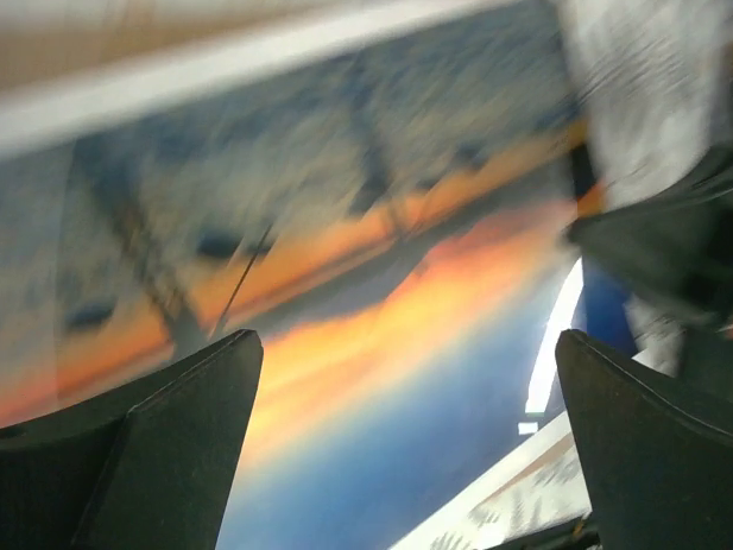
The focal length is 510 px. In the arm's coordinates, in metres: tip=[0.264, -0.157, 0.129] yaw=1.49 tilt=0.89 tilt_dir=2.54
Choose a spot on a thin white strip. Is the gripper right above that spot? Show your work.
Thin white strip: pixel (18, 121)
Where the gripper would land: (286, 280)
Gap right in the picture: about -0.101 m
Gap up in the picture: about 0.068 m
Picture right, in the arm's axes = (cos(yaw), sin(yaw)) = (cos(1.49), sin(1.49)) = (0.081, 0.997)
Picture up, in the arm's axes = (-sin(yaw), cos(yaw)) = (-0.997, 0.081)
Move = gap right * picture right + gap up * picture up = -0.101 * (0.081, 0.997) + 0.068 * (-0.997, 0.081) = (-0.076, -0.095) m
Goal = tip + move = (0.264, -0.157) + (-0.076, -0.095) = (0.188, -0.252) m
Distance to move = sqrt((-0.076)^2 + (-0.095)^2) = 0.122 m
Lined up (within 0.02 m)? 0.122 >= 0.02, so no
